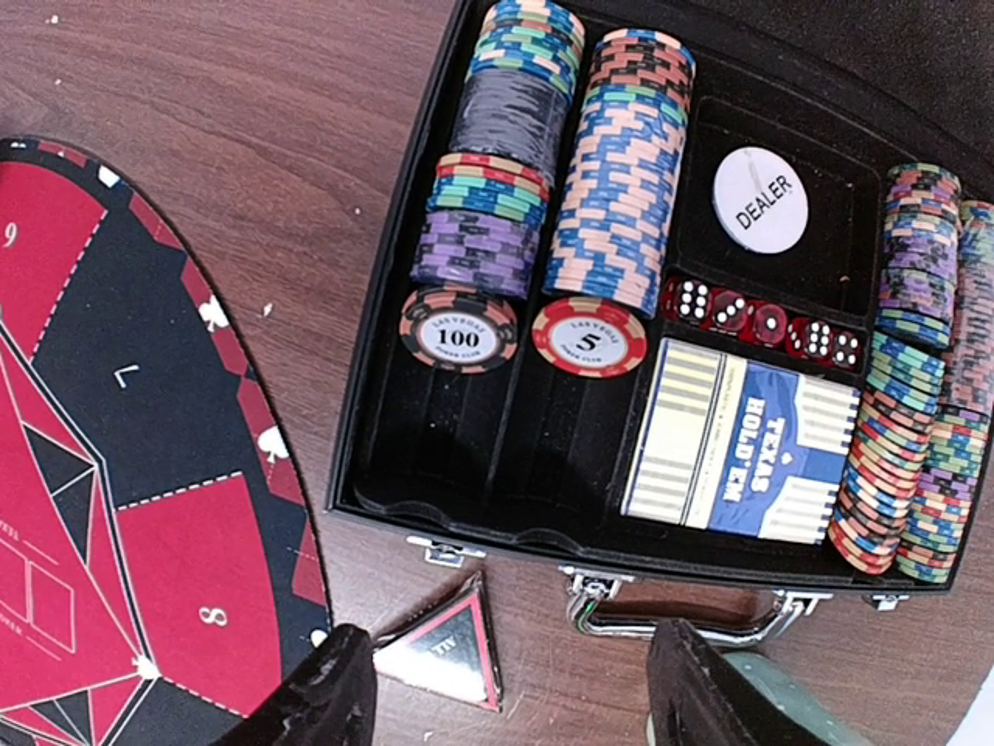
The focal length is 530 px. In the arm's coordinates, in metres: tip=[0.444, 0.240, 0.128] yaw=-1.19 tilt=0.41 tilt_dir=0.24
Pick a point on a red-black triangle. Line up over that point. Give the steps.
Red-black triangle: at (443, 653)
Going straight down, the gripper lands at: (497, 537)
Offset right in the picture ≈ -0.023 m
Offset up in the picture ≈ -0.064 m
Picture right, in the arm's axes = (cos(yaw), sin(yaw)) = (cos(-1.19), sin(-1.19)) = (0.372, -0.928)
Picture up, in the arm's axes = (-sin(yaw), cos(yaw)) = (0.928, 0.372)
Move = offset right × picture right + offset up × picture up = -0.023 × (0.372, -0.928) + (-0.064) × (0.928, 0.372) = (-0.068, -0.002) m
Goal = tip + move = (0.444, 0.240) + (-0.068, -0.002) = (0.376, 0.238) m
Length of the move = √((-0.068)² + (-0.002)²) = 0.068 m
Lined up to begin with (within 0.02 m)? 0.068 ≥ 0.02, so no
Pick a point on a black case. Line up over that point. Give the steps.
Black case: at (508, 459)
Going straight down, the gripper lands at: (497, 537)
Offset right in the picture ≈ 0.006 m
Offset up in the picture ≈ 0.020 m
Picture right, in the arm's axes = (cos(yaw), sin(yaw)) = (cos(-1.19), sin(-1.19)) = (0.372, -0.928)
Picture up, in the arm's axes = (-sin(yaw), cos(yaw)) = (0.928, 0.372)
Move = offset right × picture right + offset up × picture up = 0.006 × (0.372, -0.928) + 0.020 × (0.928, 0.372) = (0.021, 0.002) m
Goal = tip + move = (0.444, 0.240) + (0.021, 0.002) = (0.465, 0.242) m
Length of the move = √(0.021² + 0.002²) = 0.021 m
Lined up to begin with (within 0.02 m)? 0.021 ≥ 0.02, so no
